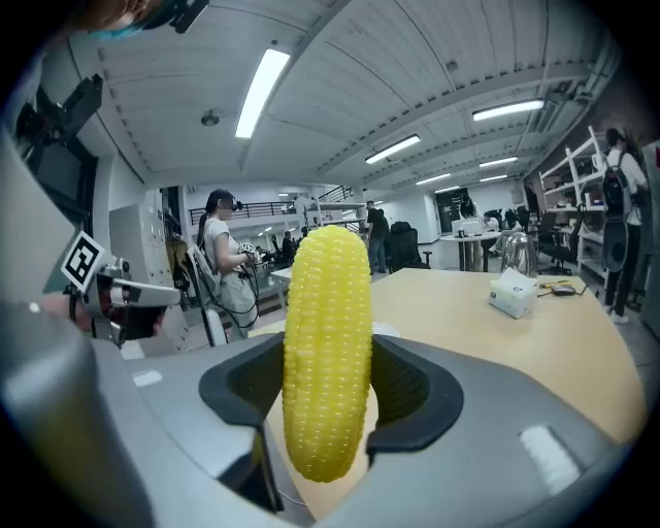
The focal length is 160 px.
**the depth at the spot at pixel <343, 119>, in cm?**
195.4

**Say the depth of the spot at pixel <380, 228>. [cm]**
332.1

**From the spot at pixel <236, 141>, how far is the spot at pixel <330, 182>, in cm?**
271.6

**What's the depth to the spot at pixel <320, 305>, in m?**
0.071

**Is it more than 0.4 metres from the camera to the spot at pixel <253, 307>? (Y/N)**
Y

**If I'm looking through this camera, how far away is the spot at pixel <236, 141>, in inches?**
75.0

